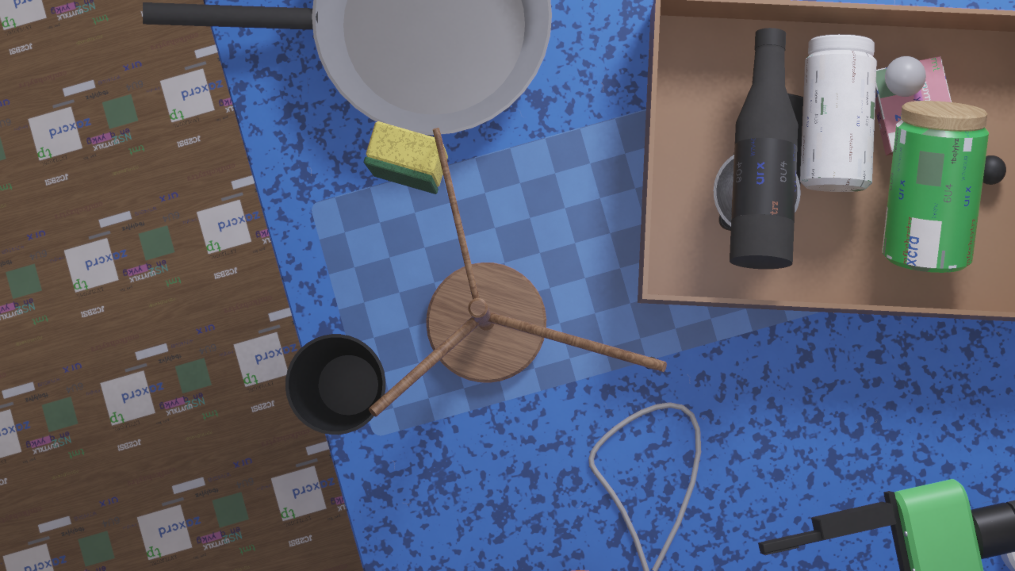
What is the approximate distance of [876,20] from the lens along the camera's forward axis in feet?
5.69

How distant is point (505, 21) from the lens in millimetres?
1762

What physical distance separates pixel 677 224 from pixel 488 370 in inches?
9.57

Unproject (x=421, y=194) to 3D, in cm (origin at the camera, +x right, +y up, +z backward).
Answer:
(-8.8, 9.3, -175.6)

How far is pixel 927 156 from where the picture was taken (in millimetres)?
1634

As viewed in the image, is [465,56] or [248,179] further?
[248,179]

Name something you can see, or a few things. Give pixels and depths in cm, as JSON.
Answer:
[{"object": "jar", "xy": [838, 113], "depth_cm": 168.0}]

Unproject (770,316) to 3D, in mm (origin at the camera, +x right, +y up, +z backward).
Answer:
(266, -32, -1744)

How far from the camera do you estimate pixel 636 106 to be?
1.76m

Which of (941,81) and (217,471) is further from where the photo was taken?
(217,471)

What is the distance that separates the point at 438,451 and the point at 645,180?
343 millimetres

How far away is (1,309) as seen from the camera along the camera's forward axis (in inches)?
103.81

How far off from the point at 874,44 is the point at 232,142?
1.23 metres

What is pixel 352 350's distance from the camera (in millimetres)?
1603

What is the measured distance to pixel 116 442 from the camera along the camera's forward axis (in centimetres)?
262.2

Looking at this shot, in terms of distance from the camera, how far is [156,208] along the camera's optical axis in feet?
8.67

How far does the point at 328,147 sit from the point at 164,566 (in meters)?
1.07

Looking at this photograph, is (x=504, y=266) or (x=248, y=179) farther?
(x=248, y=179)
